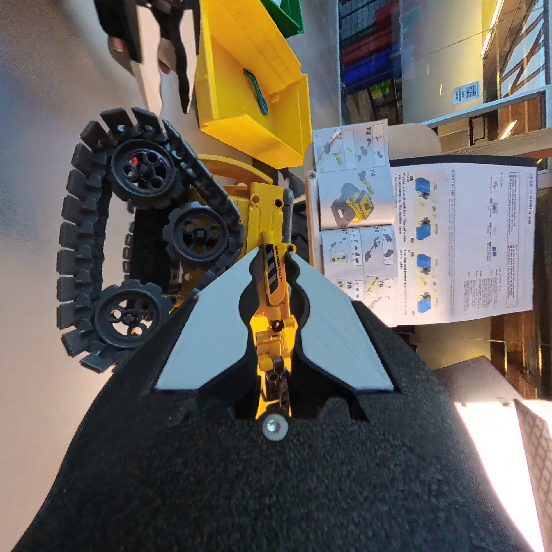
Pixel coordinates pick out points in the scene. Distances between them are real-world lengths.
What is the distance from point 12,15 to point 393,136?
1.590 feet

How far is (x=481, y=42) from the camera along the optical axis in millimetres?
3003

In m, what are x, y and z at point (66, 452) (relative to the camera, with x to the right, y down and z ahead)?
(-0.211, 0.179, 0.240)

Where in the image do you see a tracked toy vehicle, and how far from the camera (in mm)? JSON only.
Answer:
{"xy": [197, 235], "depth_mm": 134}

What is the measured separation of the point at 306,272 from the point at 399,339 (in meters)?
0.048

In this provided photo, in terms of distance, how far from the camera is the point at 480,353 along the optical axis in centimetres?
362.4

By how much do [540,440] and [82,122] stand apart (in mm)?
657

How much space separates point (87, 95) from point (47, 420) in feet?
1.131

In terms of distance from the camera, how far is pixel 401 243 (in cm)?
41.6

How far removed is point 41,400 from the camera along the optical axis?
0.226m

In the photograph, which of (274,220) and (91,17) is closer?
(274,220)

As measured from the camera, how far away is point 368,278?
0.400 meters

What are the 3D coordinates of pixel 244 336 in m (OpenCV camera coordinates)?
(-0.010, 0.020, 0.078)

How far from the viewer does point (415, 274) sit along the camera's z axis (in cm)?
41.8

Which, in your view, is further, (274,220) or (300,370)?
(274,220)

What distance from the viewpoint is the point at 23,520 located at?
0.213m

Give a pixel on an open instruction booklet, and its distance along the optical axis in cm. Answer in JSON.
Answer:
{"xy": [355, 207], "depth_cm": 39.9}

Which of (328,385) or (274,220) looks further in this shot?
(274,220)

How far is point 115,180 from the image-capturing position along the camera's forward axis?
0.123 metres
